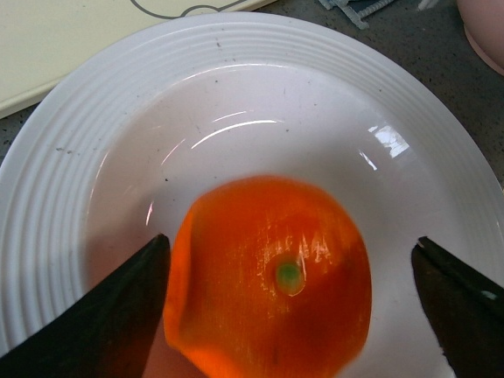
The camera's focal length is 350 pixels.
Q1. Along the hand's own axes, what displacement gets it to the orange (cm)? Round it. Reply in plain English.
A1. 1 cm to the left, 1 cm down and 1 cm back from the fingertips.

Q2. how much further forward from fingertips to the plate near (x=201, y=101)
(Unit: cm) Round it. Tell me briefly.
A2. Around 8 cm to go.

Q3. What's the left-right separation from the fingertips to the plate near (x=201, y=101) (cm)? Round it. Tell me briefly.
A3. Roughly 3 cm to the left for the plate near (x=201, y=101).

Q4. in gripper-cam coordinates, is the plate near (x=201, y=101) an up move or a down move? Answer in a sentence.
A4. It has to go up to point at the plate near (x=201, y=101).

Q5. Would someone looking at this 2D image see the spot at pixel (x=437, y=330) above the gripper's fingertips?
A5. No.

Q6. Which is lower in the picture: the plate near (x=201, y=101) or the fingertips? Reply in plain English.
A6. In the picture, the fingertips appear lower than the plate near (x=201, y=101).

